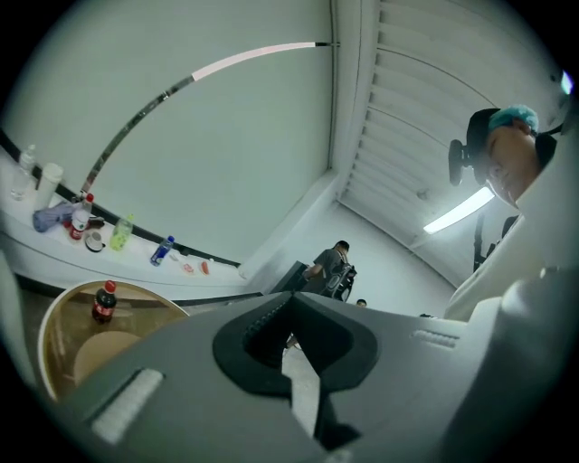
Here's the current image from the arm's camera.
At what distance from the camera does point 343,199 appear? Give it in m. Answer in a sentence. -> Seen from the camera, point 343,199 lies at a depth of 2.97 m.
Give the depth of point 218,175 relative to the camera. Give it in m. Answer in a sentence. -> From the viewpoint of this photo, point 218,175 is 0.81 m away.
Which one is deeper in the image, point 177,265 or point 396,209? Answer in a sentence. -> Seen from the camera, of point 396,209 and point 177,265 the further one is point 396,209.
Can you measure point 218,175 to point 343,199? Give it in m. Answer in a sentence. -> The distance separating point 218,175 and point 343,199 is roughly 2.75 m.
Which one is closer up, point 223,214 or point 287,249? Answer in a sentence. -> Looking at point 223,214 and point 287,249, the camera sits closer to point 223,214.
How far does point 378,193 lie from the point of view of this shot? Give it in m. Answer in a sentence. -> Relative to the camera, point 378,193 sits at a depth of 2.24 m.
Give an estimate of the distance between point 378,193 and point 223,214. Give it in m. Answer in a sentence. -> Taking depth into account, point 378,193 and point 223,214 are 2.53 m apart.
